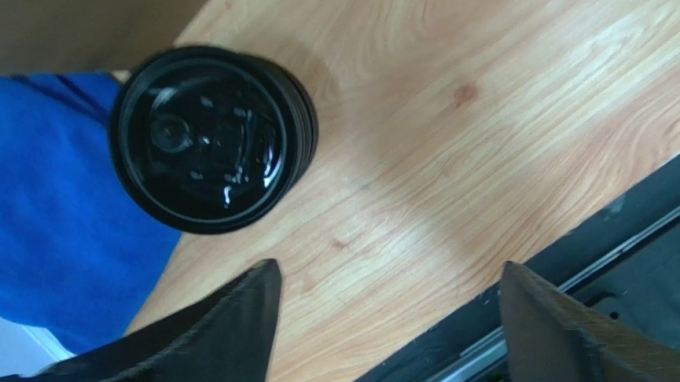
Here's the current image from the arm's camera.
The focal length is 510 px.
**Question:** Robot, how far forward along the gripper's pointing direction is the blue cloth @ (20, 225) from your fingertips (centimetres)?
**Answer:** 11.7

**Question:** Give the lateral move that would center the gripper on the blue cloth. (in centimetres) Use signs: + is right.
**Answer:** -23.8

